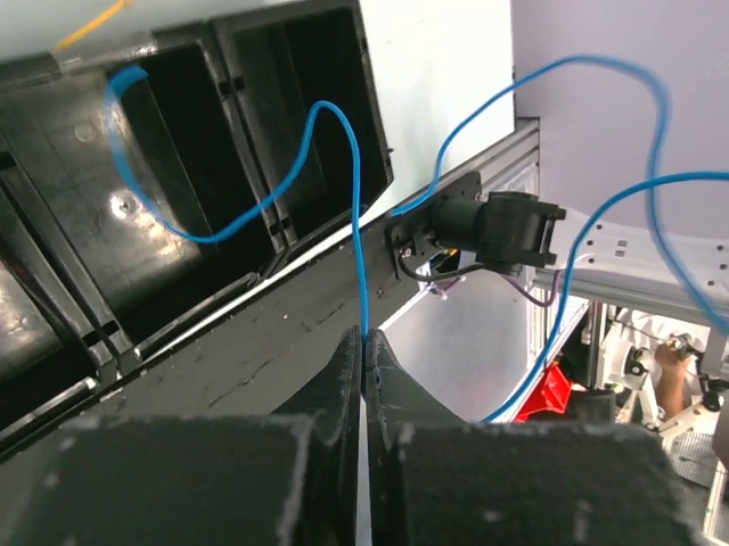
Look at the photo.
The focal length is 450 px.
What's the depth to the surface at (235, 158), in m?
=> about 0.268 m
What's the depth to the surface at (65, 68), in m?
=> about 0.189 m
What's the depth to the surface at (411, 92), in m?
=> about 0.485 m
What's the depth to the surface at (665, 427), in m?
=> about 1.372 m
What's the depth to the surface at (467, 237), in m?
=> about 0.518 m
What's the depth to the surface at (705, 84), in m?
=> about 0.578 m
